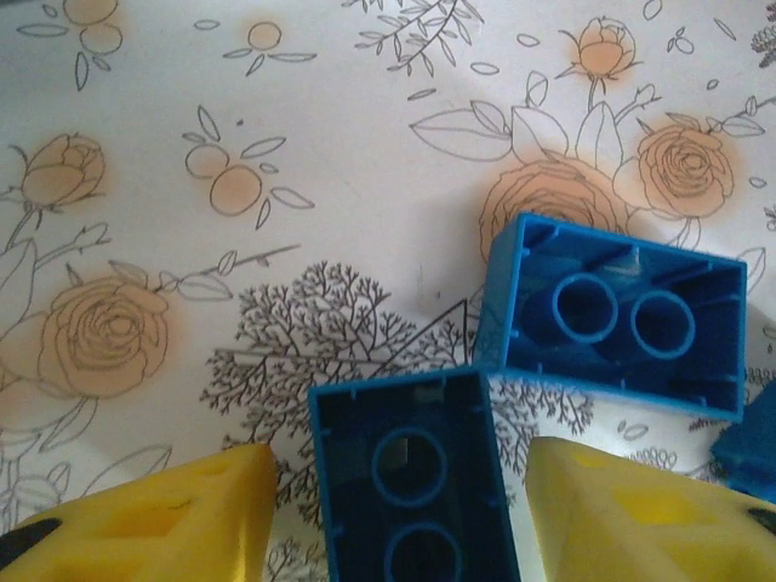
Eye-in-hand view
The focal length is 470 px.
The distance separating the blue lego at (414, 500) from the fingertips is 0.015 meters.
